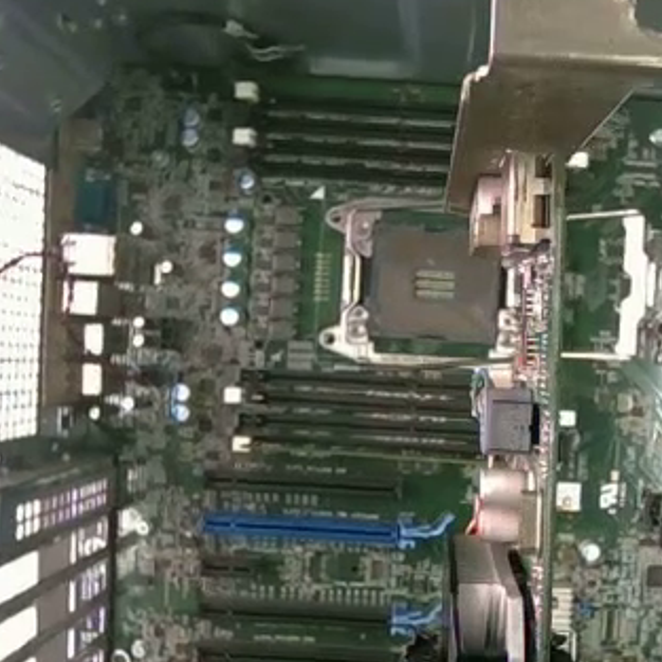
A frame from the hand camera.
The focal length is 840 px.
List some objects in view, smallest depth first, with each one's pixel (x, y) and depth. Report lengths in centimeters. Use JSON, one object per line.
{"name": "black RAM slot", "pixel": [430, 134], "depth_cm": 37.8}
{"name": "black RAM slot", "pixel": [345, 144], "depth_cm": 37.8}
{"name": "black RAM slot", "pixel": [278, 168], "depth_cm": 37.9}
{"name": "black RAM slot", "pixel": [218, 481], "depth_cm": 38.4}
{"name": "black RAM slot", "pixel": [381, 381], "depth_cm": 38.5}
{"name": "black RAM slot", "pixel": [362, 421], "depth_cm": 38.5}
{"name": "black RAM slot", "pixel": [409, 402], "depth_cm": 38.6}
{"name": "black RAM slot", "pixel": [451, 453], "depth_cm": 38.6}
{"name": "black RAM slot", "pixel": [212, 608], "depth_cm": 39.1}

